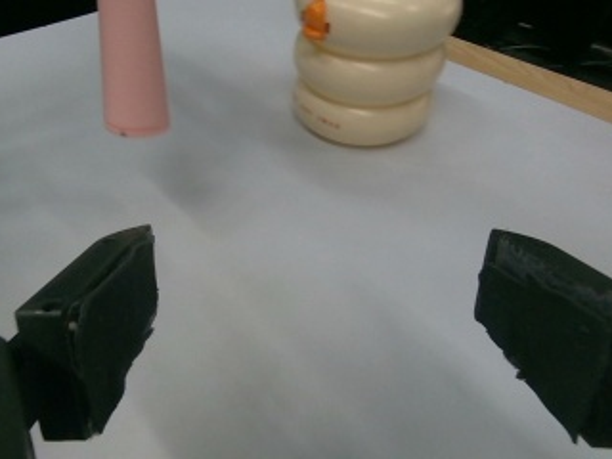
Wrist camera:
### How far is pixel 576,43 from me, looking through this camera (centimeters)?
Roughly 146 cm from the viewpoint.

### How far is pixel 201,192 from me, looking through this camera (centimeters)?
Roughly 26 cm from the viewpoint.

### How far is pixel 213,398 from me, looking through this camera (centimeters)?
Roughly 18 cm from the viewpoint.

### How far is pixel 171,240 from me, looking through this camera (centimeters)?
Roughly 24 cm from the viewpoint.

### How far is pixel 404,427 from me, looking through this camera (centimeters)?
Roughly 17 cm from the viewpoint.

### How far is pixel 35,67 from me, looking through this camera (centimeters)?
Roughly 37 cm from the viewpoint.

